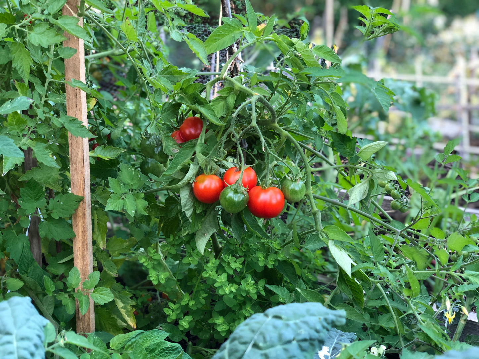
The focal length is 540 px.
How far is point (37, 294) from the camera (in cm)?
98.5
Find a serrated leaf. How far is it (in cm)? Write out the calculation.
Pixel: (207, 229)
Endpoints: (198, 251), (214, 207)
Size in pixels = √((214 − 198)² + (251 − 207)²) = 47 px
Actual size ≈ 8.2 cm
Distance = focal length × actual size / size in pixels = 540 × 8.2 / 47 = 94.2 cm
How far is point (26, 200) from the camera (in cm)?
91.5
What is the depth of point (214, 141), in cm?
97.2
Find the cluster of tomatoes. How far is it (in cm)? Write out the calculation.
Pixel: (246, 192)
Endpoints: (192, 186), (302, 198)
Size in pixels = √((302 − 192)² + (198 − 186)²) = 111 px
Actual size ≈ 18.2 cm
Distance = focal length × actual size / size in pixels = 540 × 18.2 / 111 = 88.5 cm
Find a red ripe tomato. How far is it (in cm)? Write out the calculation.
Pixel: (266, 202)
Endpoints: (247, 201), (284, 202)
Size in pixels = √((284 − 247)² + (202 − 201)²) = 37 px
Actual size ≈ 6.0 cm
Distance = focal length × actual size / size in pixels = 540 × 6.0 / 37 = 87.6 cm
